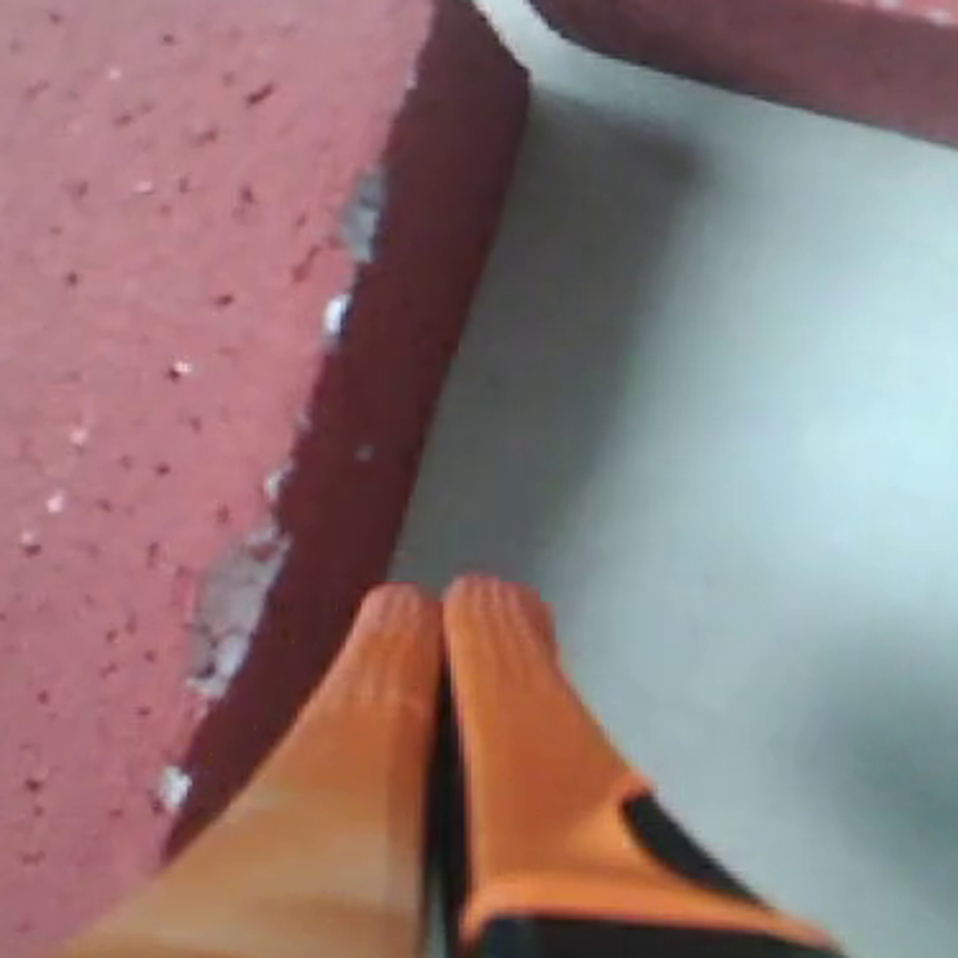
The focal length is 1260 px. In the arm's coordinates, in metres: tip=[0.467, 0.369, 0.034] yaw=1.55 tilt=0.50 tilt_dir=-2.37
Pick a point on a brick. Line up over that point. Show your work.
Brick: at (67, 206)
Going straight down, the gripper lands at: (578, 582)
Offset right in the image ≈ -0.045 m
Offset up in the image ≈ 0.045 m
Image right, in the arm's axes = (cos(yaw), sin(yaw)) = (cos(1.55), sin(1.55)) = (0.021, 1.000)
Image up, in the arm's axes = (-sin(yaw), cos(yaw)) = (-1.000, 0.021)
Move = offset right × image right + offset up × image up = -0.045 × (0.021, 1.000) + 0.045 × (-1.000, 0.021) = (-0.046, -0.044) m
Goal = tip + move = (0.467, 0.369) + (-0.046, -0.044) = (0.421, 0.325) m
Length of the move = √((-0.046)² + (-0.044)²) = 0.064 m
Lined up before the move (within 0.02 m)? 0.064 ≥ 0.02, so no
